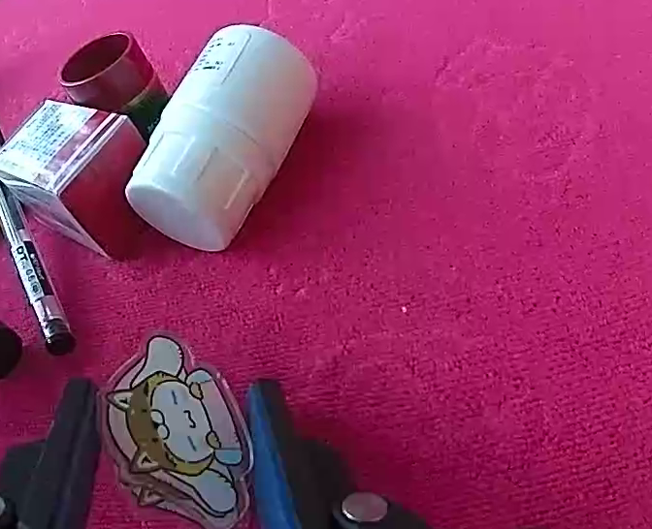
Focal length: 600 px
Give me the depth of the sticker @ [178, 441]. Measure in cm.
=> 11.5
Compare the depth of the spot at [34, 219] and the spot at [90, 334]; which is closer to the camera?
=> spot at [90, 334]
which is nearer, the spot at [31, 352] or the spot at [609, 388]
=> spot at [609, 388]
